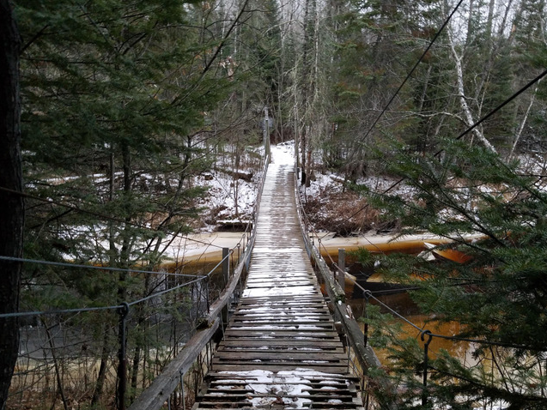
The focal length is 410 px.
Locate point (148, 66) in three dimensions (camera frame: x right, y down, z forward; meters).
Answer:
(-1.32, -1.47, 4.37)

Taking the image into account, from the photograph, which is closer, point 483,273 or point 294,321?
point 483,273

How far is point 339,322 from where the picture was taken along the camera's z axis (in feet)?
19.3

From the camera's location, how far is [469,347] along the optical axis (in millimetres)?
9895

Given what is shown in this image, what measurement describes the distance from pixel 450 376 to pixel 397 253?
70 cm

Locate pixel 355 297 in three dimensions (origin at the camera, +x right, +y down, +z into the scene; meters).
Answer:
(2.65, 3.00, 13.16)

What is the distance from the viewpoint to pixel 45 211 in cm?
424

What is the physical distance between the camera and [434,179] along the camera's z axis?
2.09 metres

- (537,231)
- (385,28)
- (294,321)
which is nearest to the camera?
(537,231)

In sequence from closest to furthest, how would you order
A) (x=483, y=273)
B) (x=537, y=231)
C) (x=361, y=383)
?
(x=537, y=231), (x=483, y=273), (x=361, y=383)

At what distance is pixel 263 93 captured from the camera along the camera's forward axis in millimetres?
30841

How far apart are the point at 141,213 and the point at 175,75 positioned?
254 centimetres

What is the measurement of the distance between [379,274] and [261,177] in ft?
58.5

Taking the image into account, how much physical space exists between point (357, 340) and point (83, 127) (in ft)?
11.2

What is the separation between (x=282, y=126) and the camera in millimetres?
34770

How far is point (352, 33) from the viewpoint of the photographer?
17357mm

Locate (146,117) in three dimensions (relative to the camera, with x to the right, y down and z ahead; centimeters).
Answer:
(-114, -79, 370)

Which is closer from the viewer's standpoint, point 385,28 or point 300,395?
point 300,395

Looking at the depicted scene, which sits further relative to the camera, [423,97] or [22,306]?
[423,97]

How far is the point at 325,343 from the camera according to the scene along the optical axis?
17.5 feet

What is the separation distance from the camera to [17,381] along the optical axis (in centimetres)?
798

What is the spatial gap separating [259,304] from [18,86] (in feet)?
17.3

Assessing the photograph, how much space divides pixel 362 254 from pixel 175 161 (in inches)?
171
